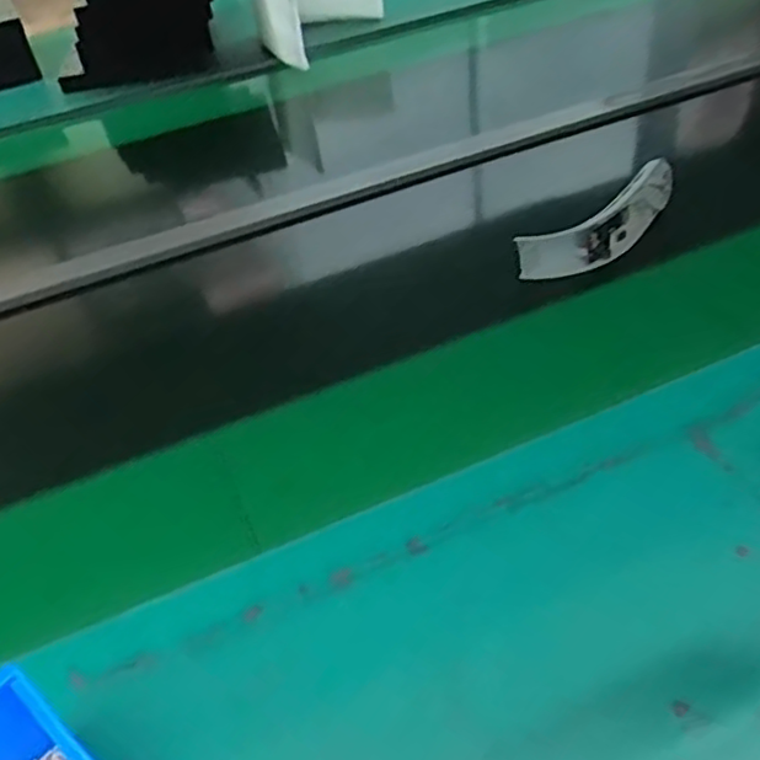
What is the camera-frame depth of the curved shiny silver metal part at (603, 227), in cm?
75.2
